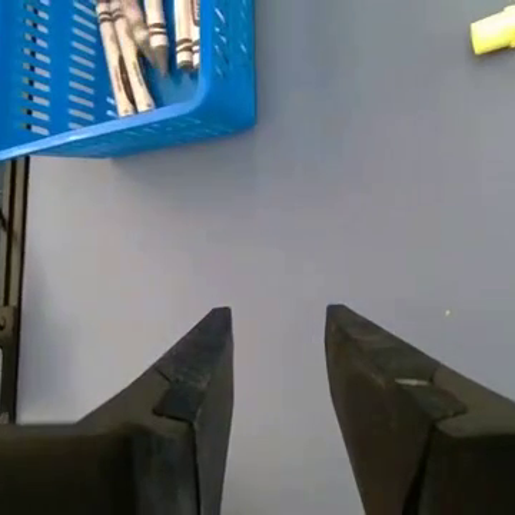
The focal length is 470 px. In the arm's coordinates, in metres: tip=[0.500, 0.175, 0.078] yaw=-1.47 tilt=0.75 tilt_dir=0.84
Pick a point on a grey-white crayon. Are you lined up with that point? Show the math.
Grey-white crayon: pixel (125, 102)
Where the gripper would land if it went straight down: (369, 334)
Error right in the image ≈ -0.105 m
Error up in the image ≈ 0.109 m
Image right, in the arm's axes = (cos(yaw), sin(yaw)) = (cos(-1.47), sin(-1.47)) = (0.101, -0.995)
Image up, in the arm's axes = (-sin(yaw), cos(yaw)) = (0.995, 0.101)
Move = error right × image right + error up × image up = -0.105 × (0.101, -0.995) + 0.109 × (0.995, 0.101) = (0.098, 0.115) m
Goal = tip + move = (0.500, 0.175) + (0.098, 0.115) = (0.598, 0.290) m
Distance to move = √(0.098² + 0.115²) = 0.151 m
Lined up (within 0.02 m)? 0.151 ≥ 0.02, so no
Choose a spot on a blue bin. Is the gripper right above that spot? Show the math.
Blue bin: pixel (55, 119)
Where the gripper would land if it went straight down: (369, 334)
Error right in the image ≈ -0.130 m
Error up in the image ≈ 0.099 m
Image right, in the arm's axes = (cos(yaw), sin(yaw)) = (cos(-1.47), sin(-1.47)) = (0.101, -0.995)
Image up, in the arm's axes = (-sin(yaw), cos(yaw)) = (0.995, 0.101)
Move = error right × image right + error up × image up = -0.130 × (0.101, -0.995) + 0.099 × (0.995, 0.101) = (0.085, 0.139) m
Goal = tip + move = (0.500, 0.175) + (0.085, 0.139) = (0.585, 0.314) m
Distance to move = √(0.085² + 0.139²) = 0.163 m
Lined up (within 0.02 m)? 0.163 ≥ 0.02, so no
